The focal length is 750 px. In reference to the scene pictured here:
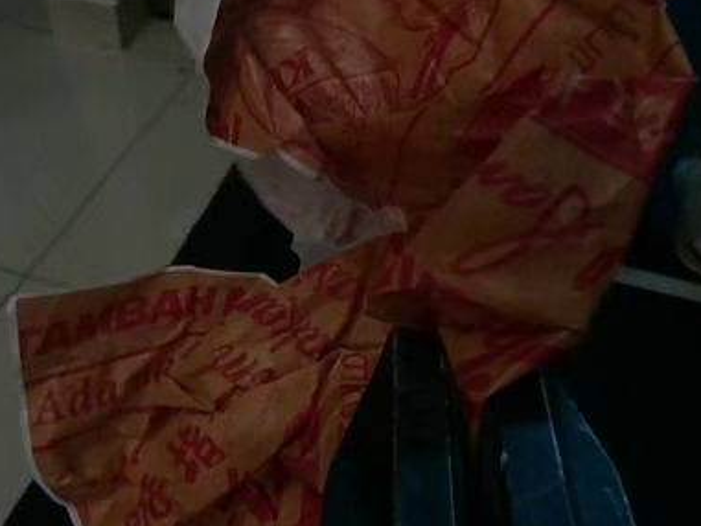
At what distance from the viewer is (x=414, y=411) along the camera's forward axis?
0.262ft

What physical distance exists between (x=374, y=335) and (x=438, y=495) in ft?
0.137

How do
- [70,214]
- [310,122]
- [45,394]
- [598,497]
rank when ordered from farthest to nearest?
[70,214]
[45,394]
[310,122]
[598,497]

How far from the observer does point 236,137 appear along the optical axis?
0.118 metres

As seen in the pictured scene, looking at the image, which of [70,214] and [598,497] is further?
[70,214]

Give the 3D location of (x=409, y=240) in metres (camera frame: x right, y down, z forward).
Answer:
(0.008, -0.003, 0.097)

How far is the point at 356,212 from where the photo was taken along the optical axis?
11.2 centimetres

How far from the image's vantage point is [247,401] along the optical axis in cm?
12.1

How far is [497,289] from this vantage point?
0.269 feet

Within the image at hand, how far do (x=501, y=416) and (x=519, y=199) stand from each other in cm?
2.3

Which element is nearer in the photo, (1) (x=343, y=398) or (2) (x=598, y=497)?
(2) (x=598, y=497)

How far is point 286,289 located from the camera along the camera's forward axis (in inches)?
5.01

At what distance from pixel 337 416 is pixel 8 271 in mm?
1019

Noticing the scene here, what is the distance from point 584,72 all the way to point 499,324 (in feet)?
0.098

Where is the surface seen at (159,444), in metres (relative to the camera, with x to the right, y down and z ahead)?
(-0.030, 0.029, 0.122)

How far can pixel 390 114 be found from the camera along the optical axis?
90 mm

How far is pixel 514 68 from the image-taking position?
3.42 inches

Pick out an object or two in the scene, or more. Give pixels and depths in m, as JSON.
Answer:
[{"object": "wrapper", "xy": [409, 113], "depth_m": 0.089}]
